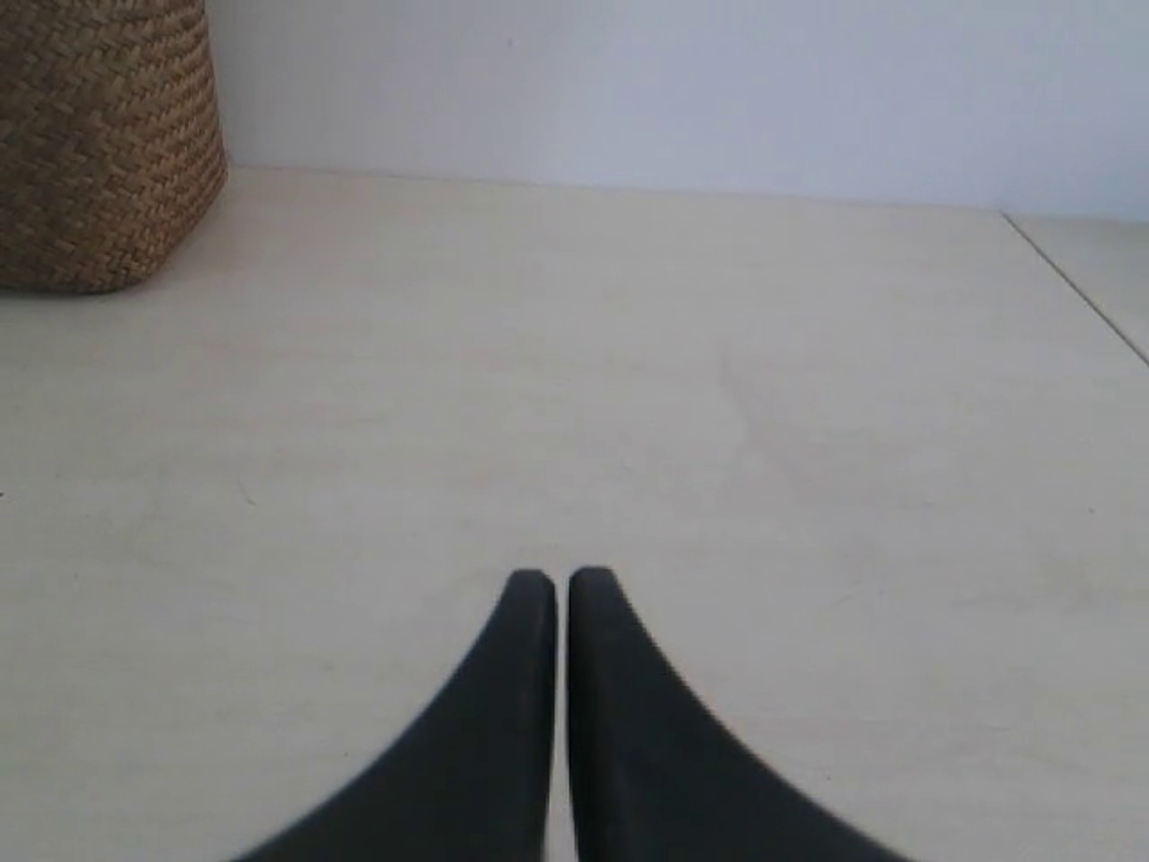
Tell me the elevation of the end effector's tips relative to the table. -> The tool tip's height over the table is 16.3 centimeters.
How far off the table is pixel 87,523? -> Pixel 87,523 is 0.0 centimeters above the table.
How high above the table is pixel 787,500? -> Measured up from the table, pixel 787,500 is at 0.0 centimeters.
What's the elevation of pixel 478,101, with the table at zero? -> Pixel 478,101 is 6.1 centimeters above the table.
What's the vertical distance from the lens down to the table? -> The camera is 25.9 centimeters above the table.
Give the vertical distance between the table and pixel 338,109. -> Relative to the table, the height of pixel 338,109 is 4.8 centimeters.
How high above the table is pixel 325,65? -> Measured up from the table, pixel 325,65 is at 7.8 centimeters.
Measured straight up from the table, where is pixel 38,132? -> Measured up from the table, pixel 38,132 is at 9.6 centimeters.
